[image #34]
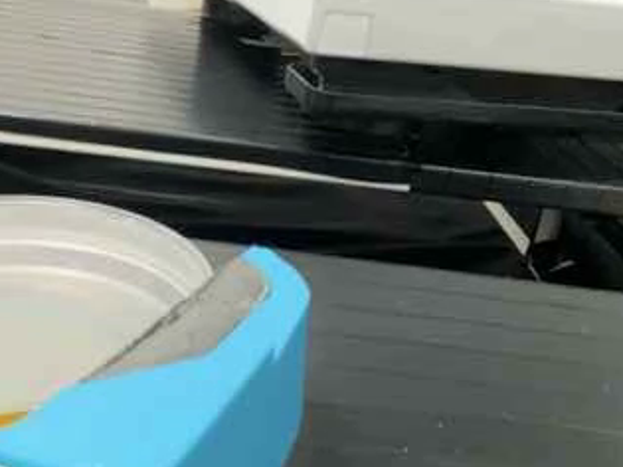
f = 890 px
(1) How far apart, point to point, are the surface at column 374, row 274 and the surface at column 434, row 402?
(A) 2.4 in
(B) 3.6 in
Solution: A
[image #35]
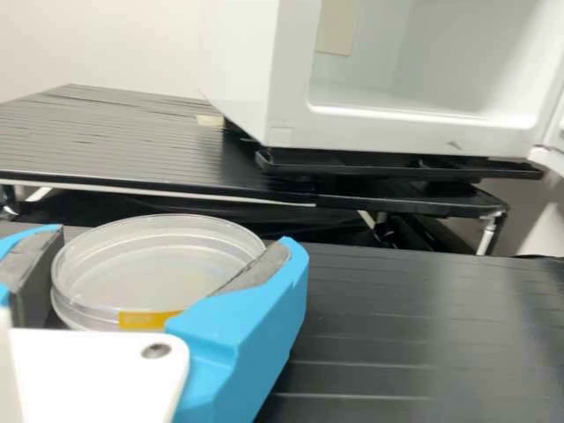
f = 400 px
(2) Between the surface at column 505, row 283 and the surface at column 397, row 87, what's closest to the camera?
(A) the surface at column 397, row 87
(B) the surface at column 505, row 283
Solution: B
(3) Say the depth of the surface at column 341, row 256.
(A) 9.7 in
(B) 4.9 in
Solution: A
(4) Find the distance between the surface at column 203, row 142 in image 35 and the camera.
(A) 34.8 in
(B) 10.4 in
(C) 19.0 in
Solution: C
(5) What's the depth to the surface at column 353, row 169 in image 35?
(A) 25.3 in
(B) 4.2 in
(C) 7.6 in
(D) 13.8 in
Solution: D
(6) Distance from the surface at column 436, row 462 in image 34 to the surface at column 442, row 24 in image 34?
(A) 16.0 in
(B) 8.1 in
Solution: B
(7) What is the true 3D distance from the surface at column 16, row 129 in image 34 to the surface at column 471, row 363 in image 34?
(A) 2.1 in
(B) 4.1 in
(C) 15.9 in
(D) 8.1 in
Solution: D
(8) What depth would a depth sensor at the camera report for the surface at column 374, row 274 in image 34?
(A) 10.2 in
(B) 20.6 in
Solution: A
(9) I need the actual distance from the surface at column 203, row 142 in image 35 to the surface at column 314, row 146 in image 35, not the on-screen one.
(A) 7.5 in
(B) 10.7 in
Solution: A
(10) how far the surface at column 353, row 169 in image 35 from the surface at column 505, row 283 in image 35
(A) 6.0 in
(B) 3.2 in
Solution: A
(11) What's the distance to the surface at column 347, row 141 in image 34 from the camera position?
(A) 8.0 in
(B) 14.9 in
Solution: B
